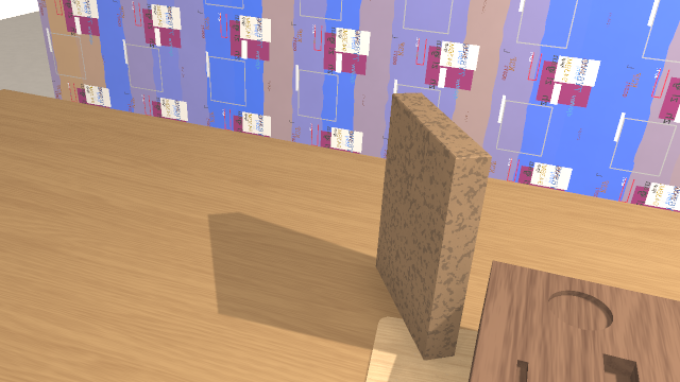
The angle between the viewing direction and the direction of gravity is 62°.
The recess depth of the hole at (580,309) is 0.5cm.
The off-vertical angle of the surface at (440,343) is 0°.
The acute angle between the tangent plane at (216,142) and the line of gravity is 90°.
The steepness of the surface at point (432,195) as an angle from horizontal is 90°.
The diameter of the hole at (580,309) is 4.3cm.
